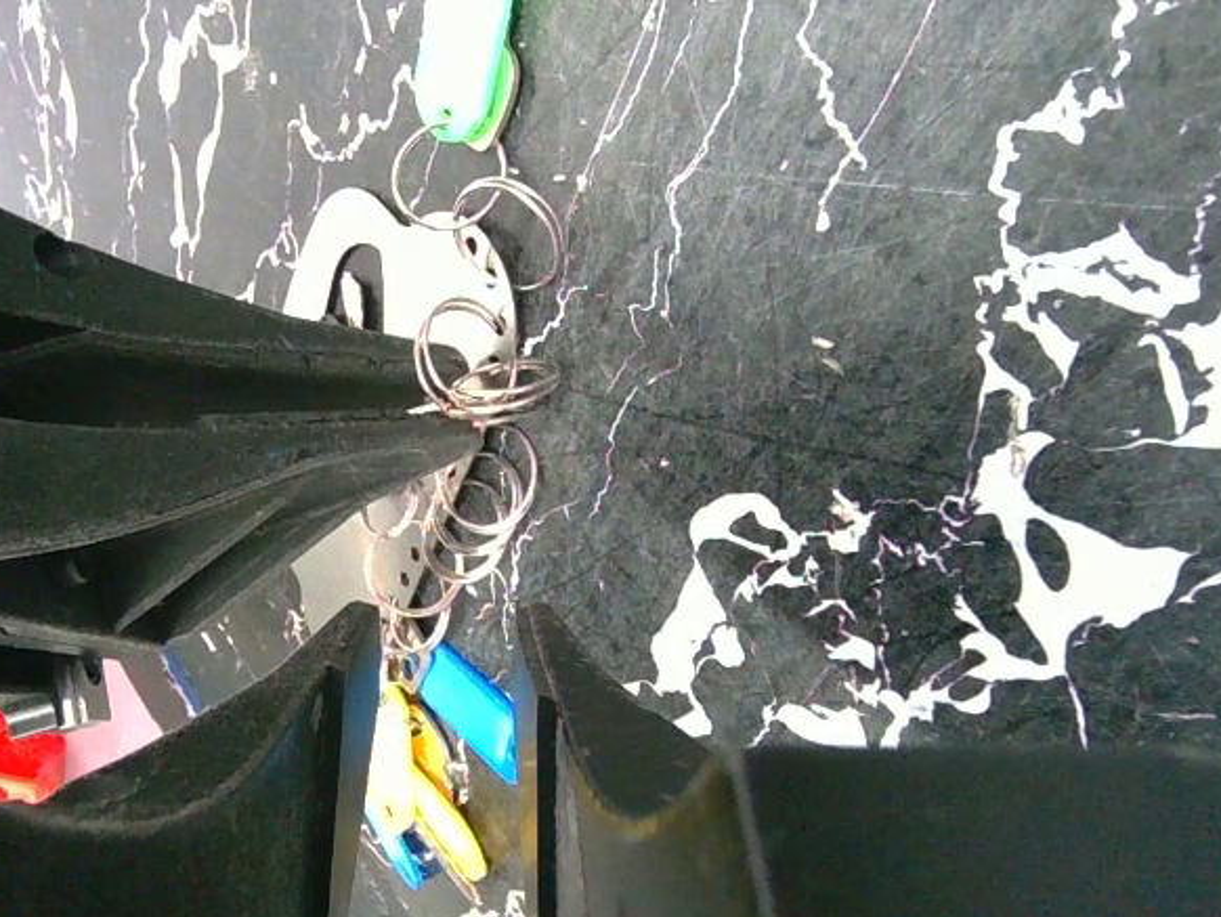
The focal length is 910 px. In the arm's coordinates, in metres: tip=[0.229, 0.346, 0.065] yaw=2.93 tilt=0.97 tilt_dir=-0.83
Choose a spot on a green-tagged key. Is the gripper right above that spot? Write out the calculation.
Green-tagged key: at (464, 74)
Going straight down, the gripper lands at: (633, 543)
Error right in the image ≈ -0.041 m
Error up in the image ≈ 0.085 m
Image right, in the arm's axes = (cos(yaw), sin(yaw)) = (cos(2.93), sin(2.93)) = (-0.978, 0.210)
Image up, in the arm's axes = (-sin(yaw), cos(yaw)) = (-0.210, -0.978)
Move = error right · image right + error up · image up = -0.041 · (-0.978, 0.210) + 0.085 · (-0.210, -0.978) = (0.022, -0.092) m
New position = tip + move = (0.229, 0.346) + (0.022, -0.092) = (0.251, 0.254) m
Length of the move = √(0.022² + (-0.092)²) = 0.095 m
Lined up (within 0.02 m)? 0.095 ≥ 0.02, so no
